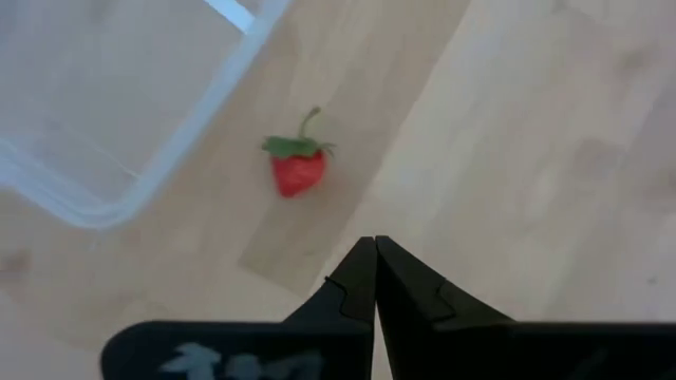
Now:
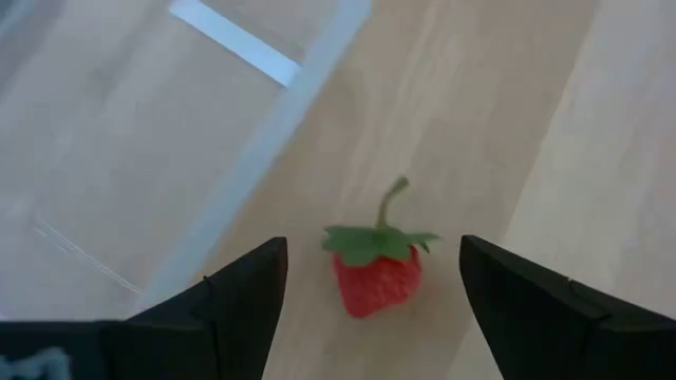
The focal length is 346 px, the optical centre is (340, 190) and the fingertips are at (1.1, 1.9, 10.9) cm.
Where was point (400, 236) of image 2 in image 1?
[314, 144]
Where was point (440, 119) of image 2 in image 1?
[351, 67]
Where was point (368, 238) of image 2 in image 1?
[293, 144]
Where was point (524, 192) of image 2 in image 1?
[402, 124]
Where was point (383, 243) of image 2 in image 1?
[302, 147]
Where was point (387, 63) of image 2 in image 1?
[319, 21]
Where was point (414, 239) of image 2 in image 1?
[322, 146]
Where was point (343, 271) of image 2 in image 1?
[273, 164]
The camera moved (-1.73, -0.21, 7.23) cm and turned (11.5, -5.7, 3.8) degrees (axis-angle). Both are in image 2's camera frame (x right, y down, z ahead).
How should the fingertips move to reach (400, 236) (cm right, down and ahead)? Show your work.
Match in image 1: (314, 144)
Lens distortion: small
With the camera's turn undone = (314, 144) rotated by (-11.5, 5.7, -3.8) degrees = (348, 214)
Shift in x = 348 − 400 = -52 px
Pixels from centre = 348 − 340 = 8 px
Depth = (focal length × move right − pixels from centre × move ahead) ÷ shift = (346 × (-1.73) − 8 × 7.23) ÷ (-52) = (-598.58 − 57.84) ÷ (-52) = -656.42 ÷ (-52) = 12.6 cm
Right of the camera = (x − centre x) × depth ÷ focal length = (400 − 340) × 12.6 ÷ 346 = 2.2 cm
Down from the camera = (y − centre y) × depth ÷ focal length = (236 − 190) × 12.6 ÷ 346 = 1.7 cm
From the fingertips = (right, down, depth) − fingertips = (2.2, 1.7, 12.6) − (1.1, 1.9, 10.9) = (1.1, -0.2, 1.7) cm
Would closing now pinch that exact spot? no
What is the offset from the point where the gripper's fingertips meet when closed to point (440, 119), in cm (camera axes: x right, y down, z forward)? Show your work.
Match in image 1: (351, 67)
Lens distortion: small
With the camera's turn undone = (351, 67) rotated by (-11.5, 5.7, -3.8) degrees = (379, 139)
Shift in x = 379 − 440 = -61 px
Pixels from centre = 379 − 340 = 39 px
Depth = (focal length × move right − pixels from centre × move ahead) ÷ shift = (346 × (-1.73) − 39 × 7.23) ÷ (-61) = (-598.58 − 281.97) ÷ (-61) = -880.55 ÷ (-61) = 14.4 cm
Right of the camera = (x − centre x) × depth ÷ focal length = (440 − 340) × 14.4 ÷ 346 = 4.2 cm
Down from the camera = (y − centre y) × depth ÷ focal length = (119 − 190) × 14.4 ÷ 346 = -3.0 cm
From the fingertips = (right, down, depth) − fingertips = (4.2, -3.0, 14.4) − (1.1, 1.9, 10.9) = (3.1, -4.9, 3.5) cm
Would closing now pinch that exact spot? no
